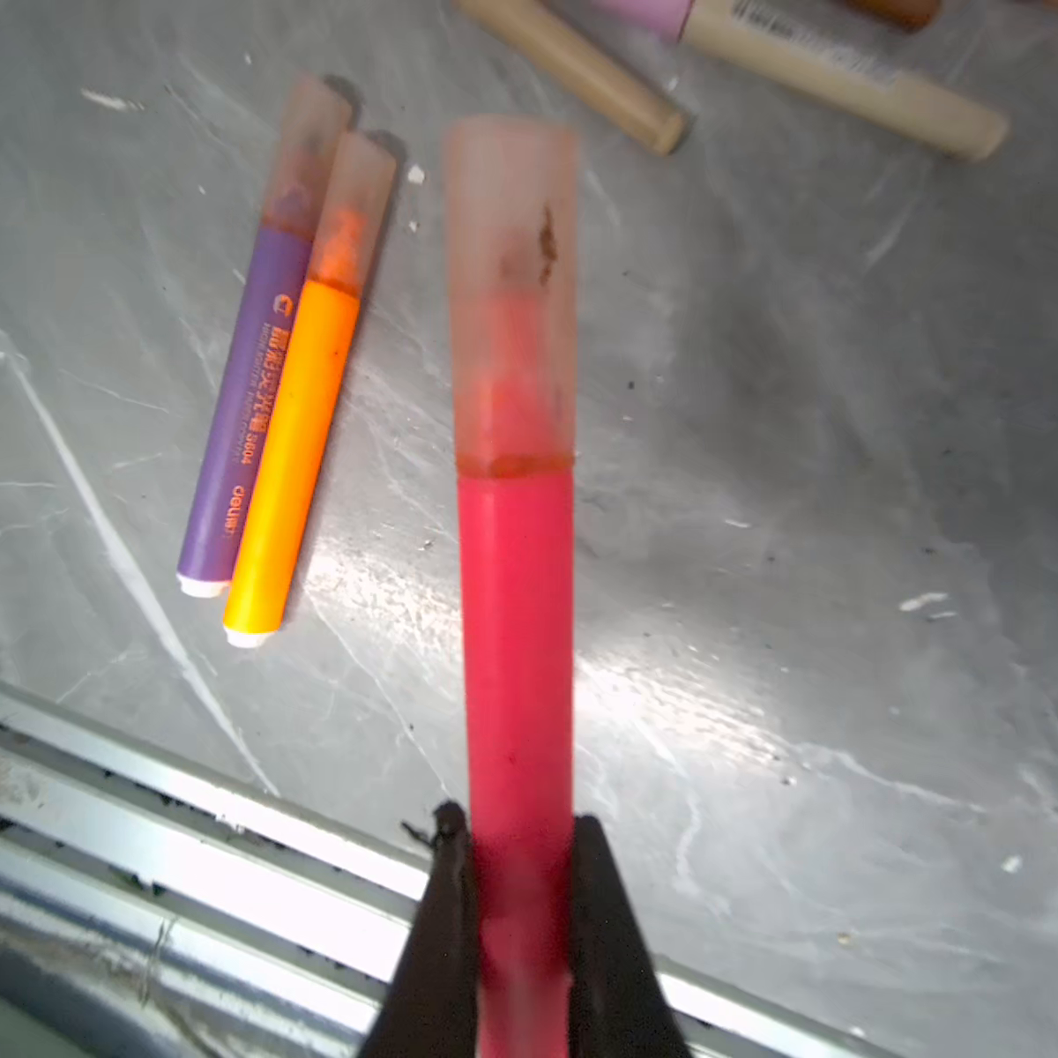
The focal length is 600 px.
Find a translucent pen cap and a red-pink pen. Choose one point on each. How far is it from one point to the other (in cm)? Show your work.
Translucent pen cap: pixel (499, 317), depth ≈ 6.8 cm
Red-pink pen: pixel (510, 659), depth ≈ 7.4 cm
Gap in the image plane ≈ 3.8 cm
Depth gap = 7.4 − 6.8 = 0.6 cm
Total distance = √(gap in the image plane² + depth gap²) = √(3.8² + 0.6²) = 3.8 cm
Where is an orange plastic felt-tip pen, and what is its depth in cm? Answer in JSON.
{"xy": [364, 170], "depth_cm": 15.2}
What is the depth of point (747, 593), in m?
0.167
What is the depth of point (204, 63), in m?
0.162
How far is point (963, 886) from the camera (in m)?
0.172
